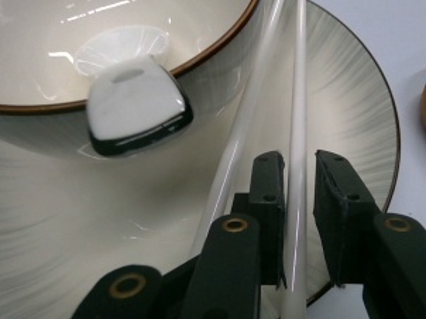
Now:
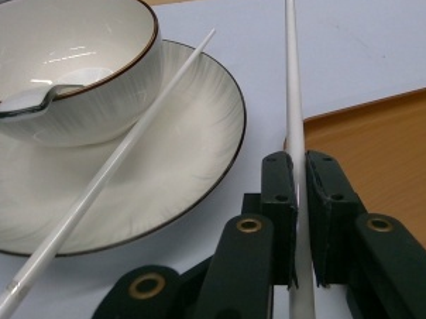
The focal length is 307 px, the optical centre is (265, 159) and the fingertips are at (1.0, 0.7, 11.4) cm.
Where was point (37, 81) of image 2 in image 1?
[54, 54]
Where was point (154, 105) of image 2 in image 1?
[253, 79]
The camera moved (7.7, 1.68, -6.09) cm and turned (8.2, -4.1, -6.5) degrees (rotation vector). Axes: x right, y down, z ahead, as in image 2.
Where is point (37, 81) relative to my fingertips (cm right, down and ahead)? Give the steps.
Match in image 1: (54, 54)
Lens distortion: small
Without the rotation = (54, 54) rotated by (-8.2, 4.1, 6.5) degrees = (102, 85)
Parallax in x = 102 - 37 = 65 px
Pixels from centre = 102 - 265 = -163 px
Depth = (focal length * move right - pixels from centre * move ahead) / parallax = (307 * 7.7 - (-163) * (-6.09)) / 65 = (2363.9 - 992.67) / 65 = 1371.23 / 65 = 21.1 cm
Right of the camera ~ -15.9 cm
Down from the camera ~ -5.5 cm
Offset = (right, down, depth) - fingertips = (-15.9, -5.5, 21.1) - (1.0, 0.7, 11.4) = (-16.9, -6.2, 9.7) cm
If I closed now, would that point be between the fingertips? no
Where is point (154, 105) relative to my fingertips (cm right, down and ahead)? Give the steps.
Match in image 1: (253, 79)
Lens distortion: small
Without the rotation = (253, 79) rotated by (-8.2, 4.1, 6.5) degrees = (281, 125)
Parallax in x = 281 - 154 = 127 px
Pixels from centre = 281 - 265 = 16 px
Depth = (focal length * move right - pixels from centre * move ahead) / parallax = (307 * 7.7 - 16 * (-6.09)) / 127 = (2363.9 - (-97.44)) / 127 = 2461.34 / 127 = 19.4 cm
Right of the camera = (x - centre x) * depth / focal length = (154 - 265) * 19.4 / 307 = -7.0 cm
Down from the camera = (y - centre y) * depth / focal length = (105 - 159) * 19.4 / 307 = -3.4 cm
Offset = (right, down, depth) - fingertips = (-7.0, -3.4, 19.4) - (1.0, 0.7, 11.4) = (-8.0, -4.1, 8.0) cm
If I closed now, would that point be between the fingertips? no
